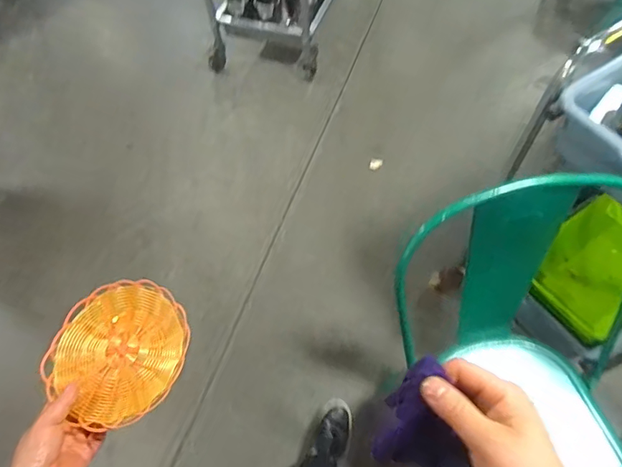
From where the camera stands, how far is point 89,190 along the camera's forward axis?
5.918ft

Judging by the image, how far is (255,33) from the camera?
2092 mm

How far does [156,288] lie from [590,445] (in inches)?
33.76

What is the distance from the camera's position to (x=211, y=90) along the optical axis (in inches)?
84.69

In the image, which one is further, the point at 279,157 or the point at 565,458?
the point at 279,157

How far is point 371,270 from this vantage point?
1586mm

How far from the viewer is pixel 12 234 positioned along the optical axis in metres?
1.85

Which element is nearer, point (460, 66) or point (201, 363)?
point (201, 363)

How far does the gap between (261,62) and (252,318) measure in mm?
1295

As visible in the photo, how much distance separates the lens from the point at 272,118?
201.5cm

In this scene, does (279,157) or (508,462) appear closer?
(508,462)

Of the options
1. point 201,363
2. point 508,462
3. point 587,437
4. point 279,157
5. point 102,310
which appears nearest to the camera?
point 508,462

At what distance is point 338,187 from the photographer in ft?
6.01

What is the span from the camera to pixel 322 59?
2239 millimetres

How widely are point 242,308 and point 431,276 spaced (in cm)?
63.0

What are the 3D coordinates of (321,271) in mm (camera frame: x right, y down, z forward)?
(36, 133, 1626)

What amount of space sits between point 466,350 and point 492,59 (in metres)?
1.74

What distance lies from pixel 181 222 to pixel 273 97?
0.75 meters

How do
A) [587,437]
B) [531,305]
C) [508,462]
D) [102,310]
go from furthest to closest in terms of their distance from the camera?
[531,305] > [587,437] > [102,310] > [508,462]

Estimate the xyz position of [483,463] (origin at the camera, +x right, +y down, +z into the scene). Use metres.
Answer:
(0.116, 0.155, 0.322)

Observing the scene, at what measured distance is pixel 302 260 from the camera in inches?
65.48

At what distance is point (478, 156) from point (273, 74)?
1.00 metres

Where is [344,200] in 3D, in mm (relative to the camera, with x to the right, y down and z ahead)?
(127, -128, 1800)
